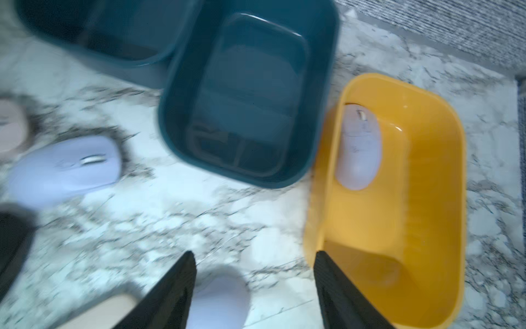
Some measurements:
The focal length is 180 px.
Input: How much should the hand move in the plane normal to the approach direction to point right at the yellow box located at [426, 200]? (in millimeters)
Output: The sideways and vertical offset from the gripper's axis to the yellow box located at [426, 200] is 217 millimetres right and 60 millimetres down.
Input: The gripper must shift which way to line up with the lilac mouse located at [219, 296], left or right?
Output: Left, judging by the image.
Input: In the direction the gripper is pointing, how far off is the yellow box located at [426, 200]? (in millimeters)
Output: 130 millimetres.
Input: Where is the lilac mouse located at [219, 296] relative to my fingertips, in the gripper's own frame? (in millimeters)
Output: Move the gripper 44 millimetres left, 139 millimetres down and 63 millimetres forward.
